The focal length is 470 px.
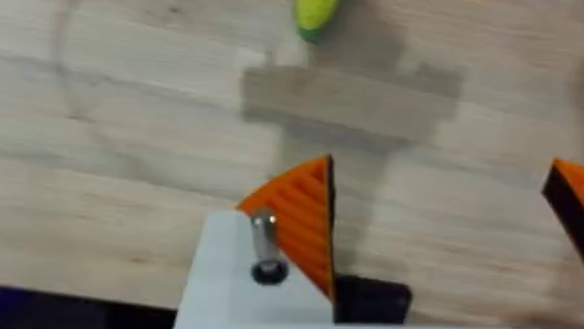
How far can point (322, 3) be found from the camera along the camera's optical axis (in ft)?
1.160

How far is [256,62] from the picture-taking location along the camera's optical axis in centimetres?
40.0

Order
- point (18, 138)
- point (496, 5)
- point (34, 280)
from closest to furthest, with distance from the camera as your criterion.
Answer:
point (496, 5)
point (18, 138)
point (34, 280)

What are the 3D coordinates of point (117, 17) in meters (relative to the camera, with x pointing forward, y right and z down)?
(0.386, -0.139, -0.118)

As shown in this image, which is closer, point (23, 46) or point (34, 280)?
point (23, 46)

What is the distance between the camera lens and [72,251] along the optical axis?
1.494 ft

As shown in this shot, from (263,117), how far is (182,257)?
0.160m

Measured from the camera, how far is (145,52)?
395 millimetres

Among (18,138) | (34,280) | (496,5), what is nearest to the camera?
(496,5)

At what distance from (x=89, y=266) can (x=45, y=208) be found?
6.8cm

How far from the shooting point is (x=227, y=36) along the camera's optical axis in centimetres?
39.2

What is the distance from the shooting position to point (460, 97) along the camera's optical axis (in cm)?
41.2

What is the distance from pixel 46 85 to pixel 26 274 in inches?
7.32

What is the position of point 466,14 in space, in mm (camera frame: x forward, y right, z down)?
(390, 150, -128)

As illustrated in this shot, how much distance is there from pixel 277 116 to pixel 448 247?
0.714 feet

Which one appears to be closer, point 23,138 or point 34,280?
point 23,138

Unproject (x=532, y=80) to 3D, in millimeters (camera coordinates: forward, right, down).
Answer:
(409, 218, -76)

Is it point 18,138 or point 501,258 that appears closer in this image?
point 18,138

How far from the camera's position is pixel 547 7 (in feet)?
1.279

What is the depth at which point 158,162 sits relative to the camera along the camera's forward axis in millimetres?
427

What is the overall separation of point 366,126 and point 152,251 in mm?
234

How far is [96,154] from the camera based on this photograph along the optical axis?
423 mm

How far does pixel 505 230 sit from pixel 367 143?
0.172m
